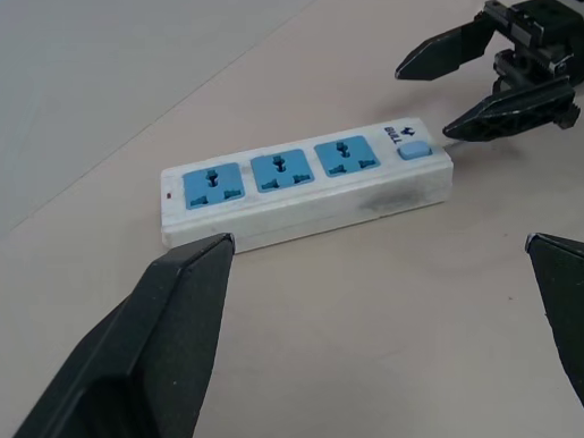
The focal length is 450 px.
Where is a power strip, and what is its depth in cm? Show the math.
Position in the image: (274, 194)
Endpoints: (161, 219), (448, 157)
Size in the image = sqrt((448 - 161)^2 + (219 - 157)^2) = 294 px
Physical size: about 17.4 cm
Distance = focal length * physical size / size in the image = 450 * 17.4 / 294 = 26.6 cm
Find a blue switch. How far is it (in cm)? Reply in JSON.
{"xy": [419, 149], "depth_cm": 27.9}
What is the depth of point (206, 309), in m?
0.084
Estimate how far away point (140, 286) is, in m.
0.071
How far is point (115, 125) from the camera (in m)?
0.369
